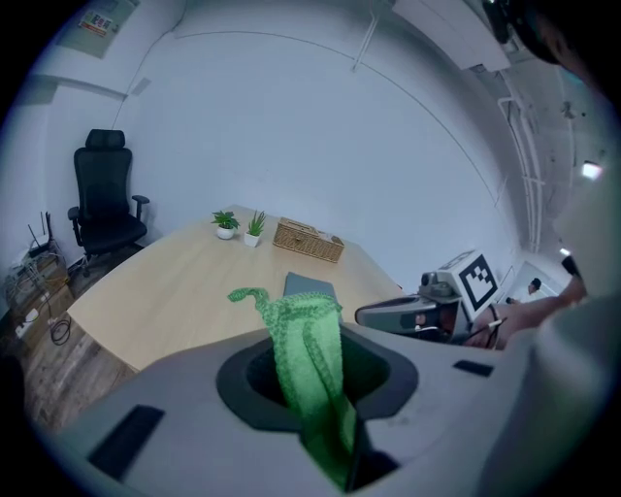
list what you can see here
A green cloth, two potted plants, a wicker basket, a flat grey object, a light wood table, a black office chair, and another gripper with a black-and-white marker on it.

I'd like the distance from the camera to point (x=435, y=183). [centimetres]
105.4 centimetres

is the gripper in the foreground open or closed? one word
Closed

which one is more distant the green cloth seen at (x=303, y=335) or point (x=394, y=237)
point (x=394, y=237)

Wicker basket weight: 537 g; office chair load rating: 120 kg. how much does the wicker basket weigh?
The wicker basket weighs 537 g.

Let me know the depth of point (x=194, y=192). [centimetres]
92.3 centimetres

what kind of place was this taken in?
An office-like room with white walls

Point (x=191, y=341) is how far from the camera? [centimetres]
17.1 centimetres

